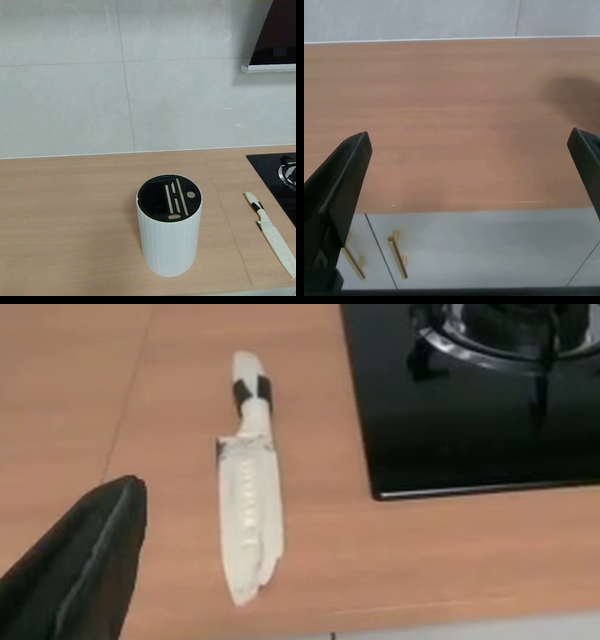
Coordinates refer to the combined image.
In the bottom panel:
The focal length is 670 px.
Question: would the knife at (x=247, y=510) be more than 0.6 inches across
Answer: yep

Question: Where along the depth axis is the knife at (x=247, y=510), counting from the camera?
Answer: Around 16.3 inches.

